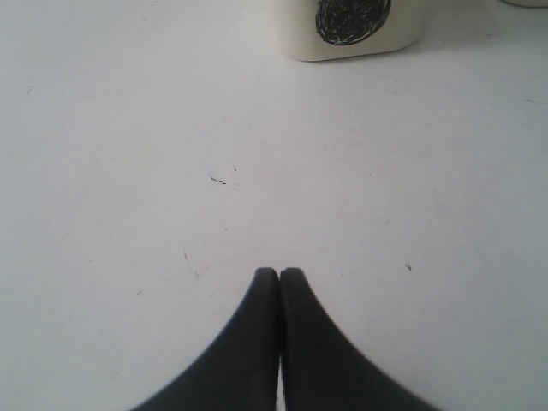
> In the actual world, the circle bin at column 347, row 26 is how far from pixel column 341, row 159 in cm? Just the number.
10.7
> In the actual world, pixel column 451, row 192 is how far from pixel column 545, row 181 in cm? Just the number.
6.5
> In the actual world, pixel column 529, row 141 is how far from pixel column 182, row 189 in cm? Just the number.
26.1
> In the actual world, pixel column 392, row 71 is how far from pixel column 259, row 39 in cm? Just the number.
13.4
> From where this photo was taken, how far away is the circle bin at column 347, row 26 in cm? Just the number.
33.5
